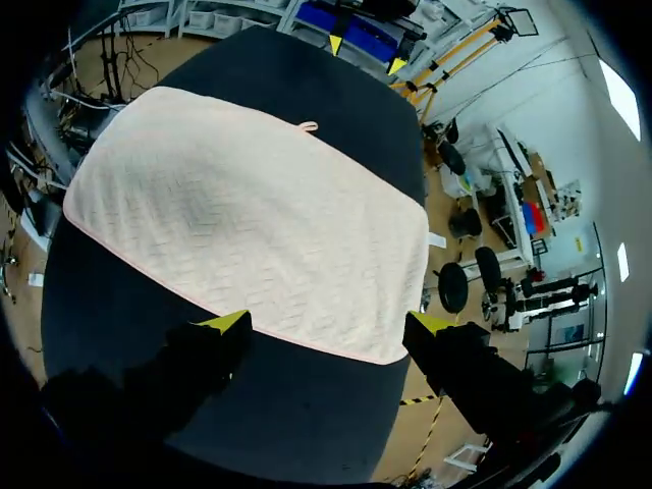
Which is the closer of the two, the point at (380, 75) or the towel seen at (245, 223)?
towel seen at (245, 223)

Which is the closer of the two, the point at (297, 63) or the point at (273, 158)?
point at (273, 158)

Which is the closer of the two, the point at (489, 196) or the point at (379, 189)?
point at (379, 189)

